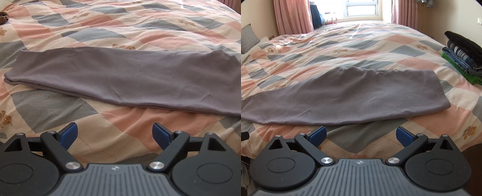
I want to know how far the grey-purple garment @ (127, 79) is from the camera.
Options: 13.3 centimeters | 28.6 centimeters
28.6 centimeters
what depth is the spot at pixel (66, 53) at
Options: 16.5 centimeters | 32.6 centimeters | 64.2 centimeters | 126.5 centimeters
32.6 centimeters
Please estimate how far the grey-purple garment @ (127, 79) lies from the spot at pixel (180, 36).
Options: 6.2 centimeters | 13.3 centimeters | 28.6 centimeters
28.6 centimeters
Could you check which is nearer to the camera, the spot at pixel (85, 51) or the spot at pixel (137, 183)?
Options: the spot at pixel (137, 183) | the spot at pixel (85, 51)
the spot at pixel (137, 183)
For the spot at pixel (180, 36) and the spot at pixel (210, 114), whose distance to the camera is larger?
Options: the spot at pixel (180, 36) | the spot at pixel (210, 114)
the spot at pixel (180, 36)
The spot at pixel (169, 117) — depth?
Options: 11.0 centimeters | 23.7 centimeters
23.7 centimeters
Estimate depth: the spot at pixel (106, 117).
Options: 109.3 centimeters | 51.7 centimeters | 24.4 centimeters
24.4 centimeters
